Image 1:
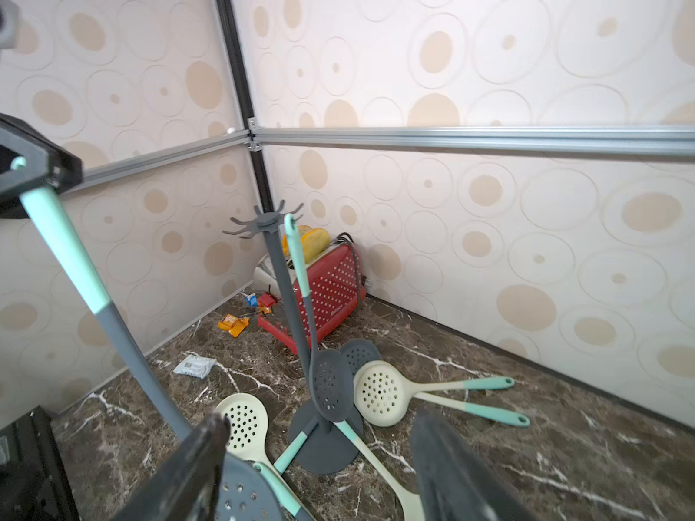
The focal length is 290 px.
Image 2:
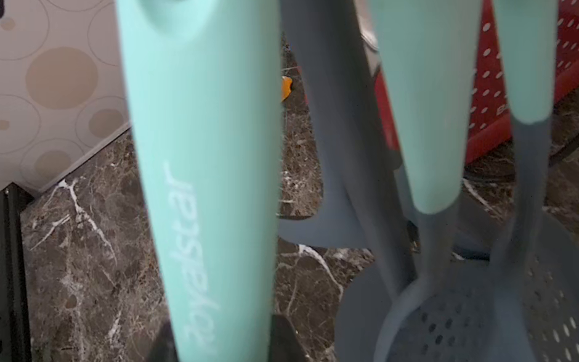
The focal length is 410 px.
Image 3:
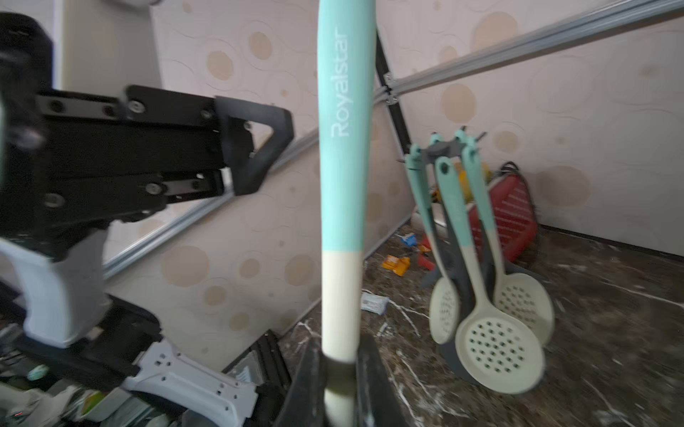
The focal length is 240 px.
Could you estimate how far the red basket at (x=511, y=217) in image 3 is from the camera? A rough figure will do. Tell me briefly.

Close to 22 inches.

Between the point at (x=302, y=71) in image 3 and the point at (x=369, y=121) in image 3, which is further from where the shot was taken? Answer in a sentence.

My answer is the point at (x=302, y=71) in image 3.

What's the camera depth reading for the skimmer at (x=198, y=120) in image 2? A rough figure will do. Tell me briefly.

Around 2 inches.

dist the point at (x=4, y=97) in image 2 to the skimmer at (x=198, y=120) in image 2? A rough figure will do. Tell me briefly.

roughly 26 inches

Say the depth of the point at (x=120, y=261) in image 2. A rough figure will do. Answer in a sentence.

It's 20 inches away.

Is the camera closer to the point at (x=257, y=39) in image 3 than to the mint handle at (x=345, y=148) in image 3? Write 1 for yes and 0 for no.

0

